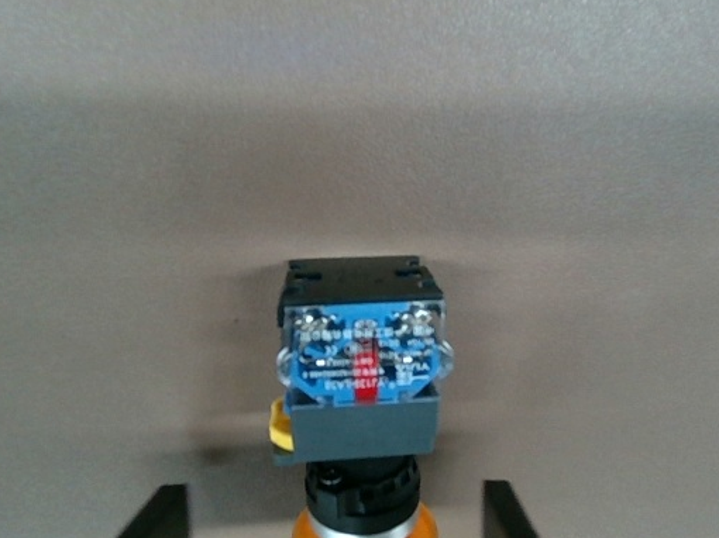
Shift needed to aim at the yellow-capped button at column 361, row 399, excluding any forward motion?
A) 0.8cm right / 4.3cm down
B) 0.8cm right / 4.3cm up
B
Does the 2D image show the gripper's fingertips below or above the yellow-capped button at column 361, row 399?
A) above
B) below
B
